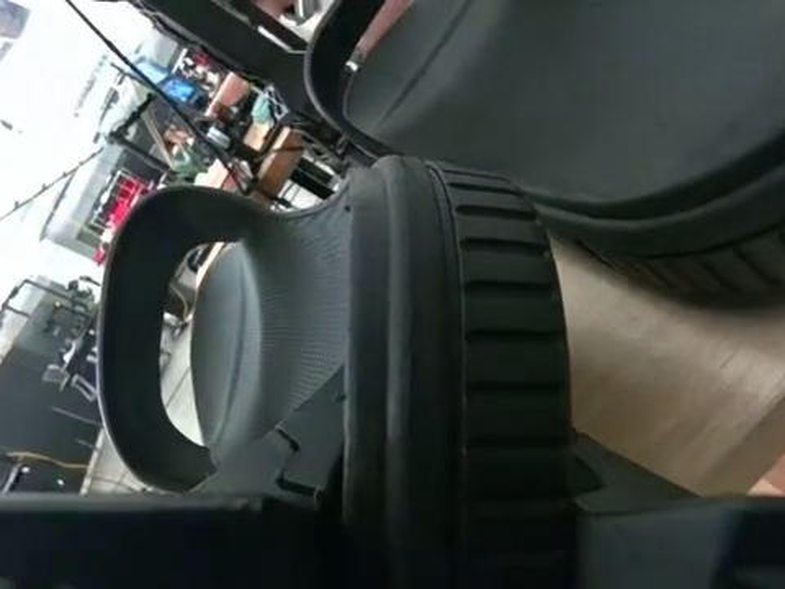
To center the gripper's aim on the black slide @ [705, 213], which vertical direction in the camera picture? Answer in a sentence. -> For pointing at the black slide @ [705, 213], the required shift in the wrist image is up.
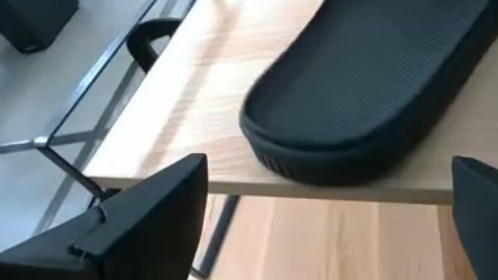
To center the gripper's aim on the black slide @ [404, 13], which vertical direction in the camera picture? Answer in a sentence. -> For pointing at the black slide @ [404, 13], the required shift in the wrist image is up.
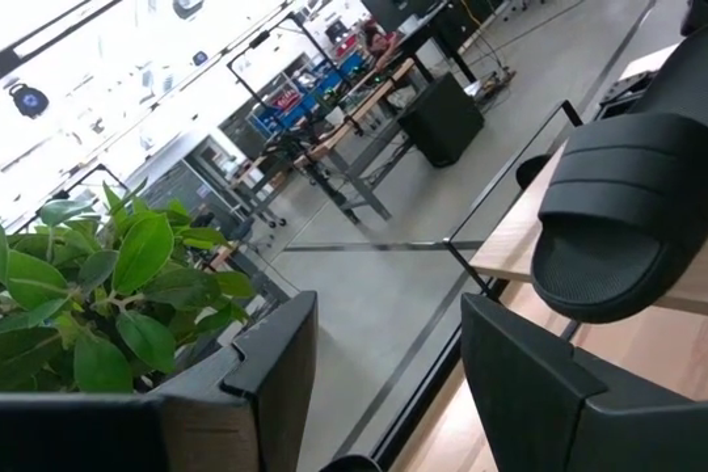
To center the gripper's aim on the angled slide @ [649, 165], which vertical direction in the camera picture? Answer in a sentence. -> For pointing at the angled slide @ [649, 165], the required shift in the wrist image is up.
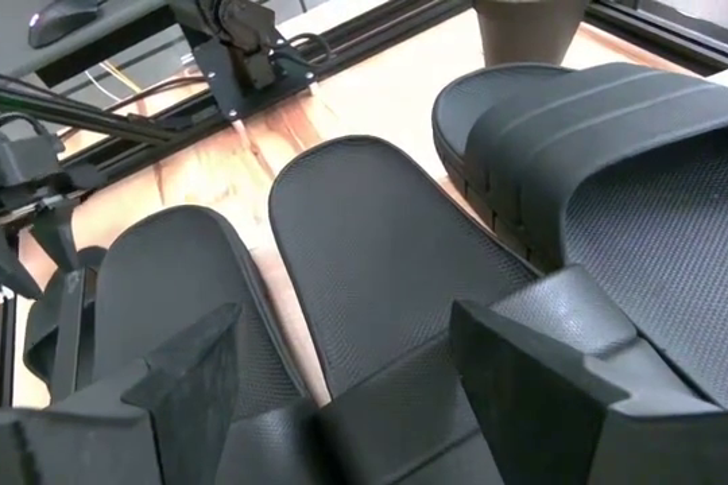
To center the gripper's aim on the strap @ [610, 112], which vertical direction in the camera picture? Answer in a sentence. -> For pointing at the strap @ [610, 112], the required shift in the wrist image is up.
